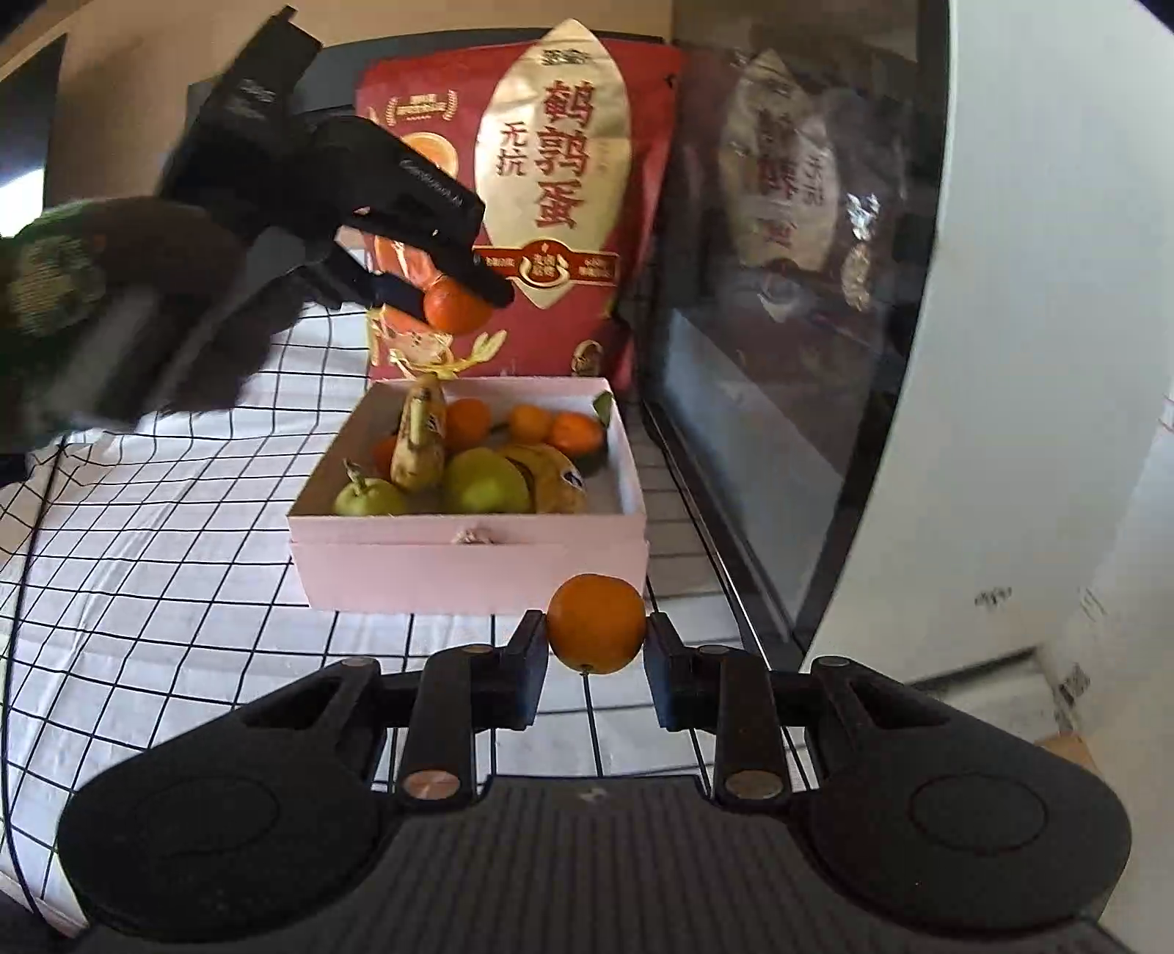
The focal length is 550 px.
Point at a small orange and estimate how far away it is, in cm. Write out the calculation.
Location: (593, 614)
Edges: (596, 574), (596, 674)
Apparent size = 674 - 574 = 100 px
Physical size ≈ 2.3 cm
Distance from the camera = focal length * physical size / apparent size = 550 * 2.3 / 100 = 12.7 cm
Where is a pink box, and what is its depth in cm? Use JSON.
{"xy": [360, 564], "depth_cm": 27.6}
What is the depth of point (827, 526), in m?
0.20
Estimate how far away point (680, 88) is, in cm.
34.9
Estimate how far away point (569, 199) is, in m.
0.37
